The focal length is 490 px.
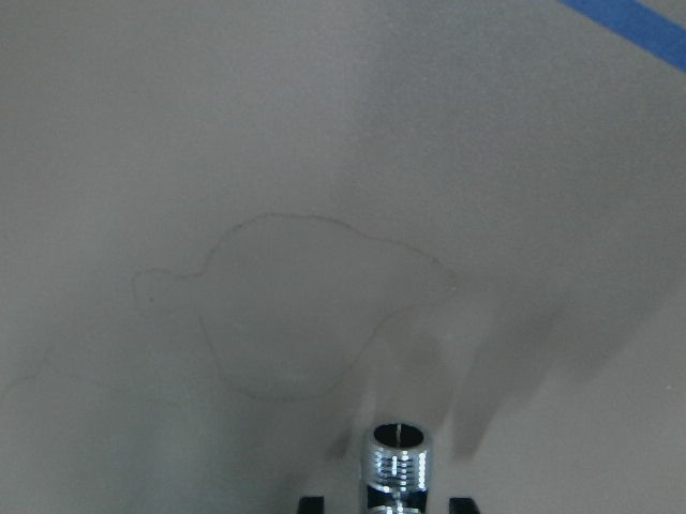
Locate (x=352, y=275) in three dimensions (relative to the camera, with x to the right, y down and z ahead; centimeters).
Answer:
(0.3, 0.7, 16.6)

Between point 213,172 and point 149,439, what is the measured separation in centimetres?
10.2

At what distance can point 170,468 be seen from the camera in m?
0.185

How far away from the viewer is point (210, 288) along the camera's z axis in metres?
0.169

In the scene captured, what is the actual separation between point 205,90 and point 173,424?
118 millimetres

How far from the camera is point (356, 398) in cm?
17.6

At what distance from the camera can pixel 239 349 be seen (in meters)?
0.173

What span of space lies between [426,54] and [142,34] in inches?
3.44

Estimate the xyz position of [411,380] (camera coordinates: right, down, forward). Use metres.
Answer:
(0.024, 0.044, 0.173)

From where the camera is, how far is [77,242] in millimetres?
167

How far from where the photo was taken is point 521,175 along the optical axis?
157 millimetres

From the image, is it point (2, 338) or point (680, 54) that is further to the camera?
point (2, 338)

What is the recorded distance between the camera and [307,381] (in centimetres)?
17.5

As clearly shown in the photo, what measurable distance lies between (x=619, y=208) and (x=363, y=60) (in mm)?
93

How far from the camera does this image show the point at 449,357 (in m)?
0.171

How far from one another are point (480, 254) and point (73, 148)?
137 mm

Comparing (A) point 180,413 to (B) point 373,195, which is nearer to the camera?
(B) point 373,195

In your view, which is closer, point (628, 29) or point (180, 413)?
point (628, 29)

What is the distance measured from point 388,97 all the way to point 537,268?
0.241ft

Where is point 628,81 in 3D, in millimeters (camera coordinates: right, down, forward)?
(86, -53, 149)

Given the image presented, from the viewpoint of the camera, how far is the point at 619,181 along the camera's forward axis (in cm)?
15.6
